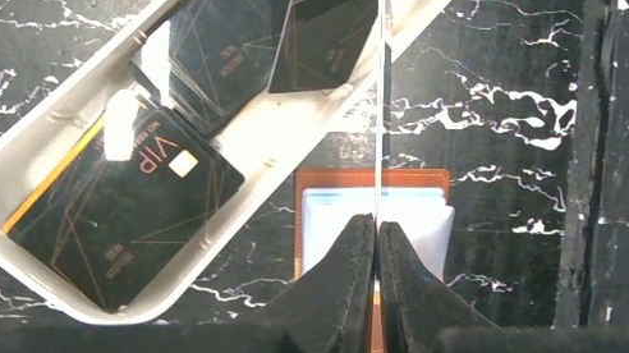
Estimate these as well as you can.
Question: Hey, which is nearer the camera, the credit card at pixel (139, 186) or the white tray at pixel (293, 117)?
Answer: It looks like the credit card is nearer.

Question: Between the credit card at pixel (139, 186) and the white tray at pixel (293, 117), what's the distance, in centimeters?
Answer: Best guess: 11.5 centimeters.

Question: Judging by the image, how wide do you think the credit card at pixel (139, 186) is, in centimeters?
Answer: Looks like 8.6 centimeters.

